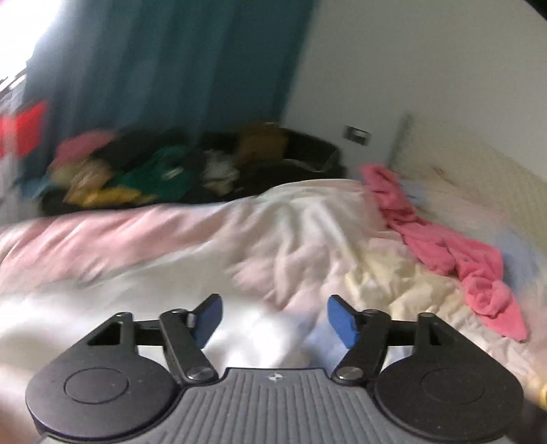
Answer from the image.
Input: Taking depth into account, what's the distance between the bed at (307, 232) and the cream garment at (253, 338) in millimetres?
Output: 281
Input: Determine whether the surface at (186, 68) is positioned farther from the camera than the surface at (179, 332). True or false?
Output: true
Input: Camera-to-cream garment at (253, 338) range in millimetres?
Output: 283
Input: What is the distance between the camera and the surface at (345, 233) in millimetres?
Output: 550
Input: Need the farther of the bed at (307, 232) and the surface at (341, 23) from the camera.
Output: surface at (341, 23)
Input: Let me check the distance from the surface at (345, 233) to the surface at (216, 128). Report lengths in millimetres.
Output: 1275
